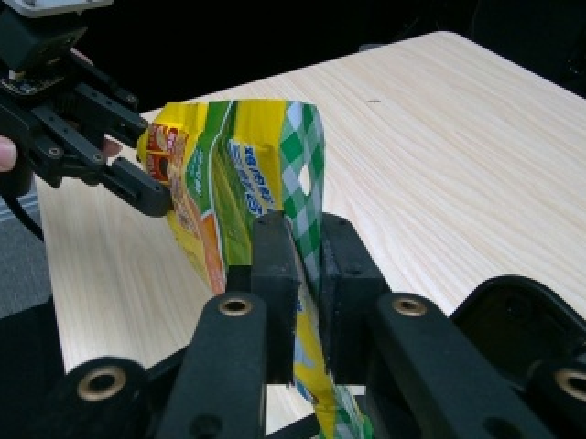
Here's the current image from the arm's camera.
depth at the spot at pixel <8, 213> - 43 inches.
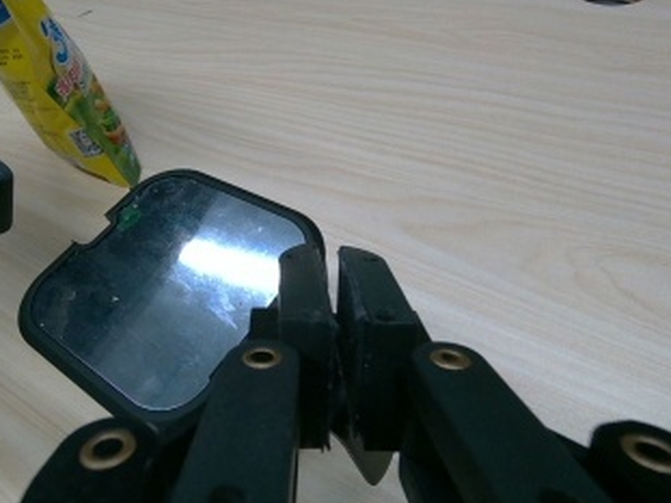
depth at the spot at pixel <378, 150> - 11 inches.
